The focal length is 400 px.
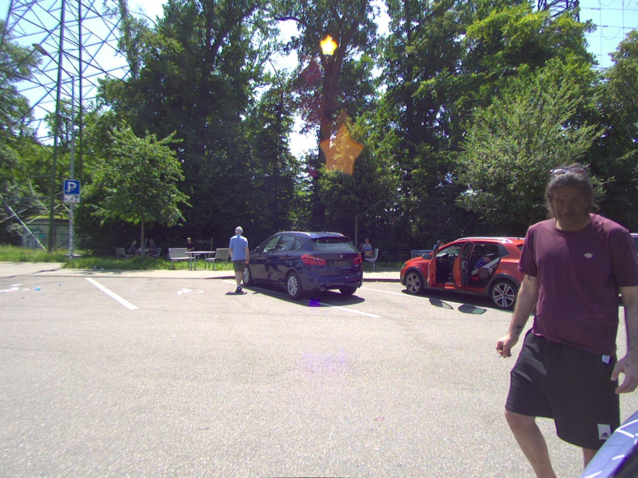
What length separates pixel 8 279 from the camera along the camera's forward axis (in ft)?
41.9

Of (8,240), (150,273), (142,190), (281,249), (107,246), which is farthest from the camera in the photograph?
(8,240)

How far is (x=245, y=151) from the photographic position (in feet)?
92.7

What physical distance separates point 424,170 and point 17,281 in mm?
23302

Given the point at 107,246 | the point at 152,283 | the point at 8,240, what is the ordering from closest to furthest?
1. the point at 152,283
2. the point at 107,246
3. the point at 8,240

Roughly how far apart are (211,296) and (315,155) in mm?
22568

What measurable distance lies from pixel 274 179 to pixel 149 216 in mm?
12919

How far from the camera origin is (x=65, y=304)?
8.10 meters

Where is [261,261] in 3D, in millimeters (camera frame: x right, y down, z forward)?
(-1543, 577, 10628)

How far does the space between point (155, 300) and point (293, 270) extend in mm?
3185

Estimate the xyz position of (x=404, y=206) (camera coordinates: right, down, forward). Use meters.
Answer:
(5.49, -2.06, 25.62)

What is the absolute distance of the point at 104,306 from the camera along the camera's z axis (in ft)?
25.9

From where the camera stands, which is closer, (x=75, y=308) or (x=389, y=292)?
(x=75, y=308)

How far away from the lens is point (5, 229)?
4409 cm

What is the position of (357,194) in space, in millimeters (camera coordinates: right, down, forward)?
(1790, -2009, 18547)

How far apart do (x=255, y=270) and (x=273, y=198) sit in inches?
786

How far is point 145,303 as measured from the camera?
8.38 meters

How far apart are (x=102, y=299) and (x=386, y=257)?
18.7 m

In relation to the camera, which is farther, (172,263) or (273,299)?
(172,263)

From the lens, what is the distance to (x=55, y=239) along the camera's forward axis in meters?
36.9

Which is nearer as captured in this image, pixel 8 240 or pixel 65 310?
pixel 65 310

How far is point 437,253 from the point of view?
9943 millimetres

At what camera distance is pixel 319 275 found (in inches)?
347
